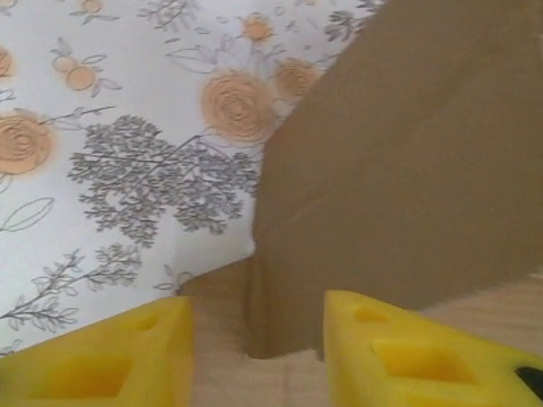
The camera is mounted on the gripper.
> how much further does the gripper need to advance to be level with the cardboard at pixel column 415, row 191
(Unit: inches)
That'd be 1.6 in.
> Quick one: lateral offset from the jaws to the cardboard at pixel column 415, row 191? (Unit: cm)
Looks like 4.1 cm to the right.
